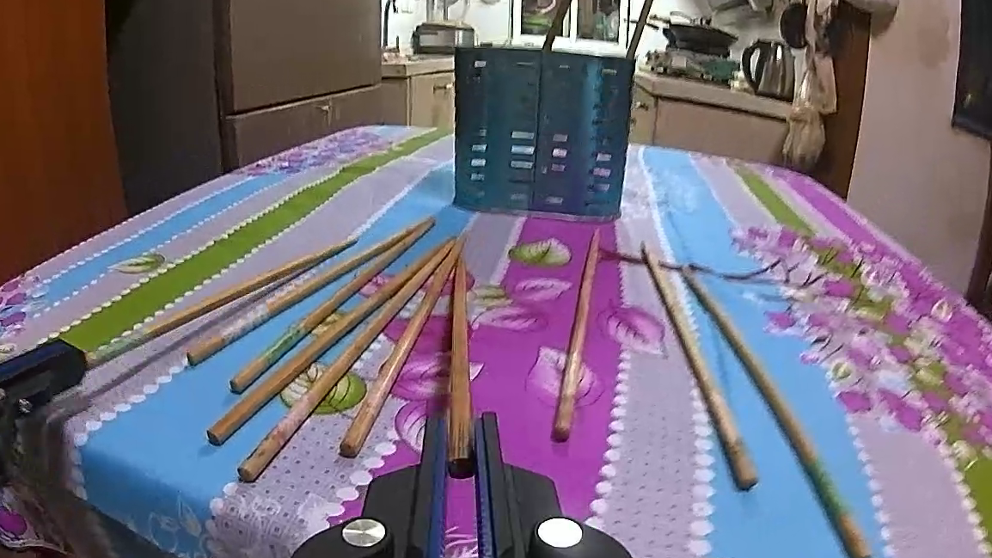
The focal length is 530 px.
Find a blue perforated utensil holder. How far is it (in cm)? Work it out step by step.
Position in the image: (542, 125)
Edges: (456, 125), (628, 139)
Apparent size = √((628 − 456)² + (139 − 125)²) = 173 px
Real size ≈ 14.7 cm
Depth = focal length × real size / apparent size = 530 × 14.7 / 173 = 45.0 cm
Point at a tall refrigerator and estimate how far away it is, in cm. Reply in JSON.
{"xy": [212, 9], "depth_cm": 77.1}
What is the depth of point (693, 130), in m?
1.511
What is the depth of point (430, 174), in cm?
55.2
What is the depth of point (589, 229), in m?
0.415
